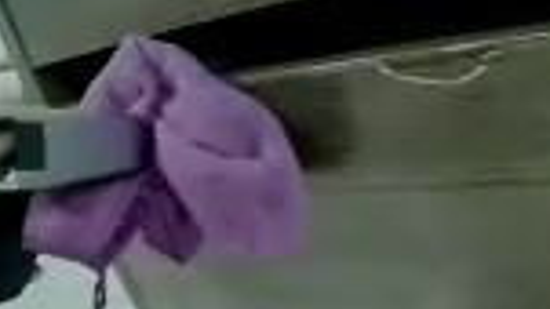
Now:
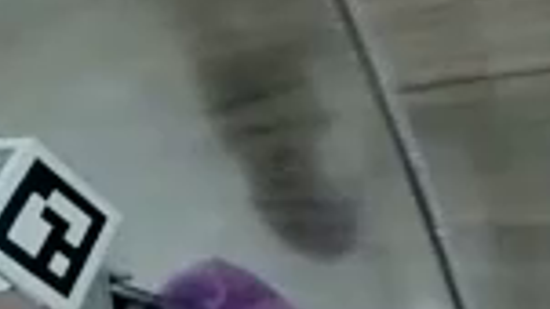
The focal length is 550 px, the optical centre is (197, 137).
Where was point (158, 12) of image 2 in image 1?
[531, 299]
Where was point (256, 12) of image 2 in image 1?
out of view
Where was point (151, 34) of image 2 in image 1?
out of view
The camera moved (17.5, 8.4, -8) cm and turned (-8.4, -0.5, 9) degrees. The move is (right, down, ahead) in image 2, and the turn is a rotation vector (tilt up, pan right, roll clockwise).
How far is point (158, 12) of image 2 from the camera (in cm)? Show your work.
Same point in image 1: (531, 299)
Lens distortion: too large to triangulate
Depth by eye ≈ 29.9 cm
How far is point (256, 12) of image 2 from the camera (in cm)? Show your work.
Same point in image 1: out of view, so can't triangulate
Depth by eye ≈ 26.7 cm
